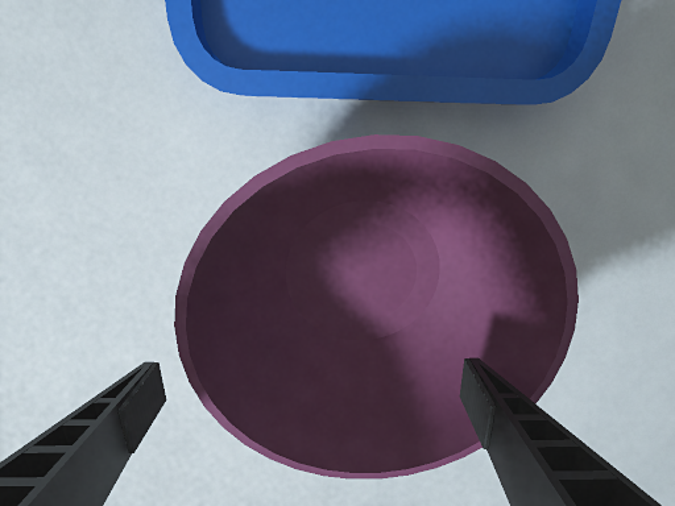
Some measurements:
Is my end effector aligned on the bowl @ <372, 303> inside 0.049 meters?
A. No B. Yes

B.

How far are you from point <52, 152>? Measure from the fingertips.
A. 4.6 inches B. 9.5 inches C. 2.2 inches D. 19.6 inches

A.

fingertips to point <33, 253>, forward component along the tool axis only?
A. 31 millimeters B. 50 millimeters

A.

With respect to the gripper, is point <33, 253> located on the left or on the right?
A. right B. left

B.

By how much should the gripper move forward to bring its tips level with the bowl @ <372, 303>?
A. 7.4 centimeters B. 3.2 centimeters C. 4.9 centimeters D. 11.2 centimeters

B.

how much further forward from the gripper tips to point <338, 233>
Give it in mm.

30 millimeters

